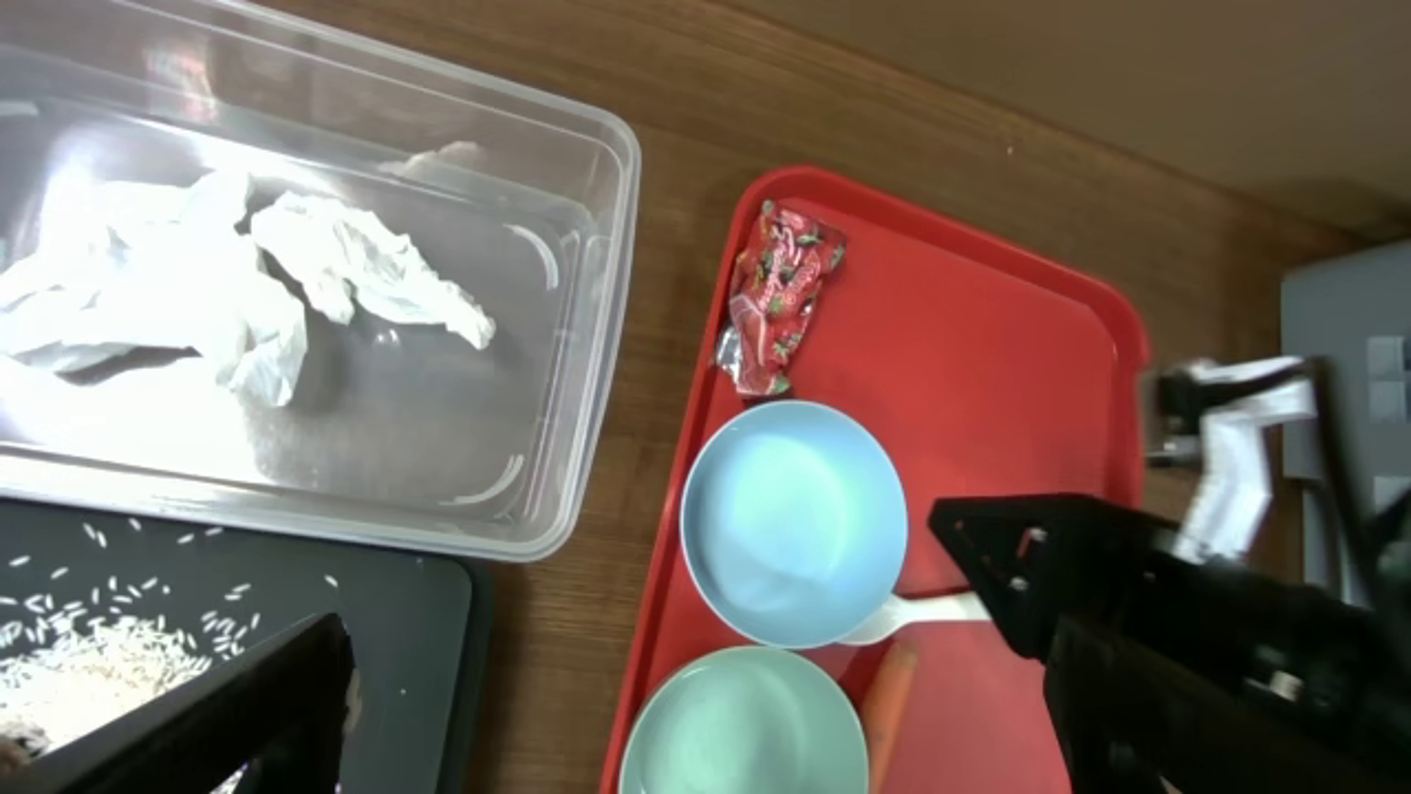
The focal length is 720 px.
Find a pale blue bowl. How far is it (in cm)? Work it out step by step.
Position in the image: (790, 503)
Opposite edges: (709, 441), (876, 607)
Span in the image = sqrt((876 - 709)^2 + (607 - 441)^2) = 235 px
Physical span ≈ 11.8 cm
Depth = focal length * physical span / span in the image = 720 * 11.8 / 235 = 36.2 cm
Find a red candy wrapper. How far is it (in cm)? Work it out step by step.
Position in the image: (796, 250)
Opposite edges: (731, 287), (810, 320)
Span in the image = sqrt((810 - 731)^2 + (320 - 287)^2) = 86 px
Physical span ≈ 5.0 cm
Depth = focal length * physical span / span in the image = 720 * 5.0 / 86 = 41.9 cm
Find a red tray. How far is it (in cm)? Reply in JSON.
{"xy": [973, 349], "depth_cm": 45.1}
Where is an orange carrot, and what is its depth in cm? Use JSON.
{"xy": [885, 704], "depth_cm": 37.4}
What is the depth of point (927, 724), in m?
0.400
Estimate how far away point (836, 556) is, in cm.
39.3
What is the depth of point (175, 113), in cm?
33.3
